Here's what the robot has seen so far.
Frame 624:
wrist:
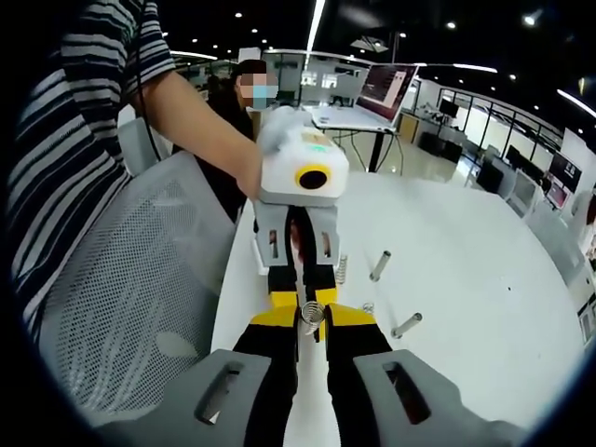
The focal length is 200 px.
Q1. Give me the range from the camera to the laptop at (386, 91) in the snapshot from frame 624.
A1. 0.55 meters

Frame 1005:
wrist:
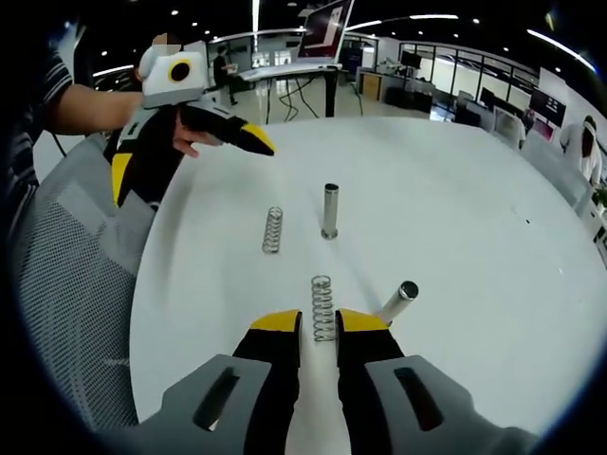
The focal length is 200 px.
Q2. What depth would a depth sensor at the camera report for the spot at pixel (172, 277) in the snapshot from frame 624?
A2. 0.20 meters

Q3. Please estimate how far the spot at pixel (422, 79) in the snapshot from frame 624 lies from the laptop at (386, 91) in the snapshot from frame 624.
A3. 5.71 meters

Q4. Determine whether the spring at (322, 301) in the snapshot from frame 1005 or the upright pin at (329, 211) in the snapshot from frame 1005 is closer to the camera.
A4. the spring

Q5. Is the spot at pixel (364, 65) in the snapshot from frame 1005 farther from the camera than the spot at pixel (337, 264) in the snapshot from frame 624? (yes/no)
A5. yes

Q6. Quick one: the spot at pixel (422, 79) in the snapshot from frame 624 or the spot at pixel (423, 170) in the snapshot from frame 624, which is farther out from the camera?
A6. the spot at pixel (422, 79) in the snapshot from frame 624

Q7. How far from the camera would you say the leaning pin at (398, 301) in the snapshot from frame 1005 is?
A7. 0.10 meters

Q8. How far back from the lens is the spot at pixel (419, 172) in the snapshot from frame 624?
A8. 2.91 meters

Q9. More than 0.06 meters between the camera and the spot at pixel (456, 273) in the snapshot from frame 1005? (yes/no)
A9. yes

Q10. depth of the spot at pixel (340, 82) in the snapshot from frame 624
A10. 4.16 meters

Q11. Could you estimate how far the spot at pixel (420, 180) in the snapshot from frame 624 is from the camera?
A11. 0.63 meters

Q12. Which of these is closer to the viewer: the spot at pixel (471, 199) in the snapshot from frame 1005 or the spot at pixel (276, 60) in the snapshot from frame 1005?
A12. the spot at pixel (471, 199) in the snapshot from frame 1005

